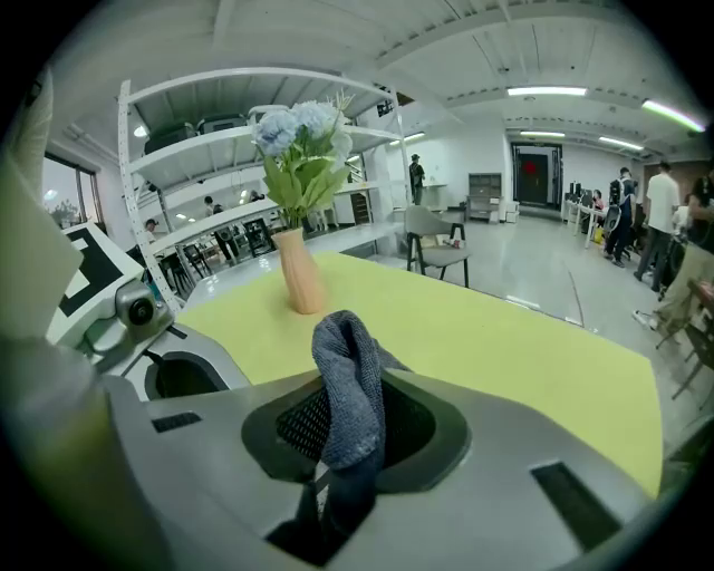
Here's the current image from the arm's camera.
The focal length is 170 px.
10 cm — is point (494,366) closer than that to the camera? (yes/no)
no
Work out how far point (402,141) is from the camera's viewpoint.
Point (402,141) sits about 123.3 cm away.
Where in the image can you see the dark blue-grey cloth? If something is missing from the image, reply "null".
(353,389)
